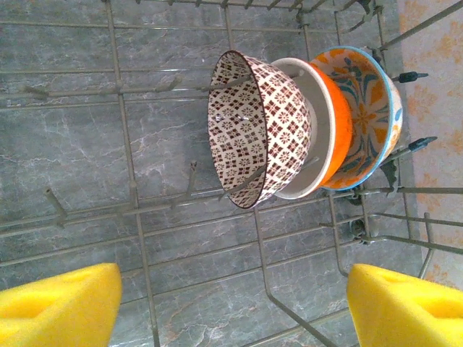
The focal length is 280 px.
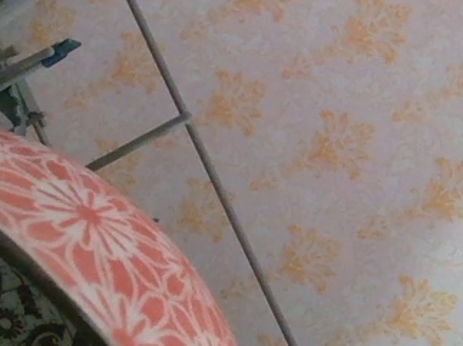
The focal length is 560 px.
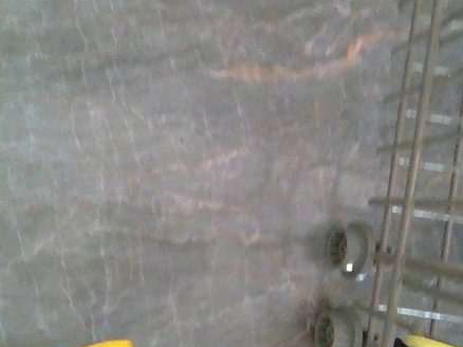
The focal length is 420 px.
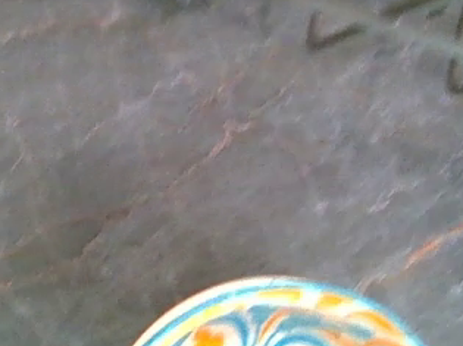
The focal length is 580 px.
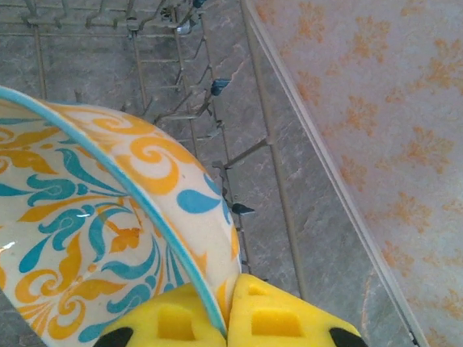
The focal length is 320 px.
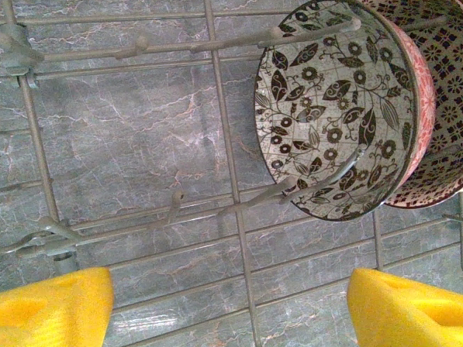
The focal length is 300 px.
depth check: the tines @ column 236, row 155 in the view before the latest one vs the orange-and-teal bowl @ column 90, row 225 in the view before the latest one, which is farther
tines
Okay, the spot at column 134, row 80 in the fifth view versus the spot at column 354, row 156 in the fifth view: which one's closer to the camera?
spot at column 134, row 80 in the fifth view
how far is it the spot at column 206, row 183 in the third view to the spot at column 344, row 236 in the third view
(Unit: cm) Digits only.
9
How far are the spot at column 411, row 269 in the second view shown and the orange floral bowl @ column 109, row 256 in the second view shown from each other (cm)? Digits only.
39
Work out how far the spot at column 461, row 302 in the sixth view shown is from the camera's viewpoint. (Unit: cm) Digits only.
7
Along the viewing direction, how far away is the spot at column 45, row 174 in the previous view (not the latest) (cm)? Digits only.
13
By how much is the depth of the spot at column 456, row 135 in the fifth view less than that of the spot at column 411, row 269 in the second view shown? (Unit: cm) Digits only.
10
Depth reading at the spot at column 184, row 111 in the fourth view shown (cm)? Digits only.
24
